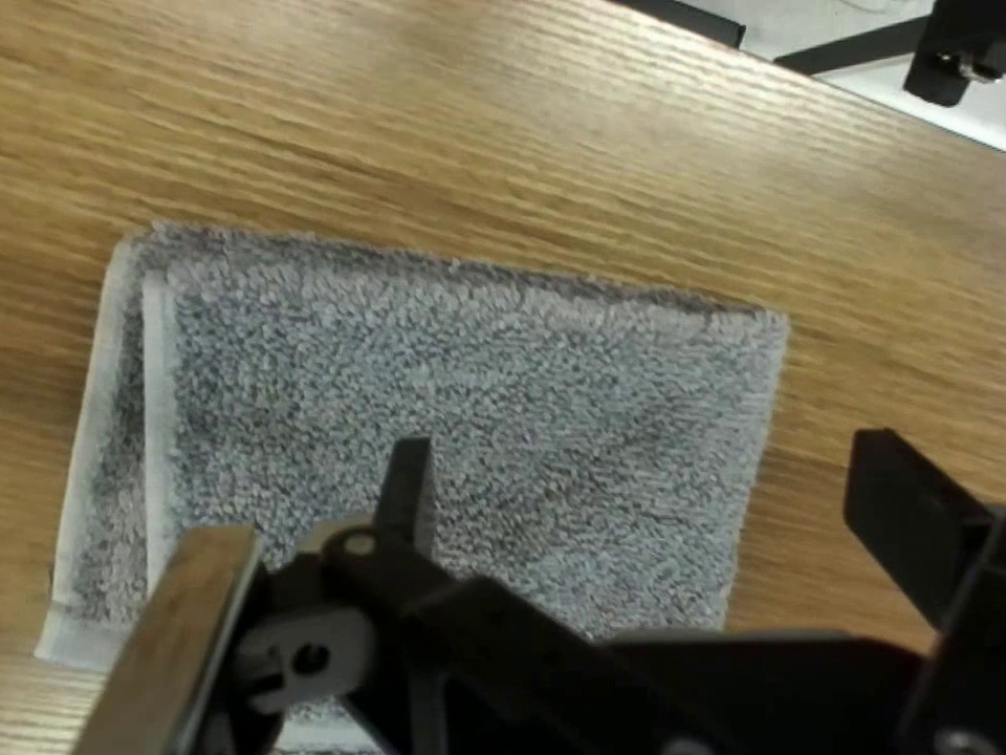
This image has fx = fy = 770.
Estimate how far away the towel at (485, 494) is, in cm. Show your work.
Actual size ~ 17.3 cm
Opposite edges: (77, 433), (737, 533)
Size in pixels = sqrt((737 - 77)**2 + (533 - 433)**2) = 668 px
Depth = focal length * actual size / size in pixels = 770 * 17.3 / 668 = 19.9 cm
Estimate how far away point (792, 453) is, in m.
0.247
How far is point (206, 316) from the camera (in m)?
0.179
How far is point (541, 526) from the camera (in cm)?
19.8
